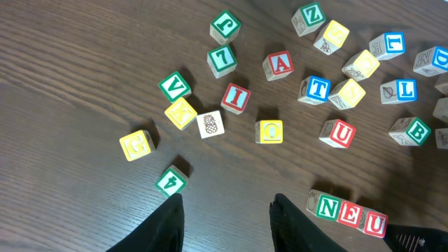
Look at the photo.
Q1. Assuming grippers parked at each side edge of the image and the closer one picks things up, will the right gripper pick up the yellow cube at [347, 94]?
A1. yes

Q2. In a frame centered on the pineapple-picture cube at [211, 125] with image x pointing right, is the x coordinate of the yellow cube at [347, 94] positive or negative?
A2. positive

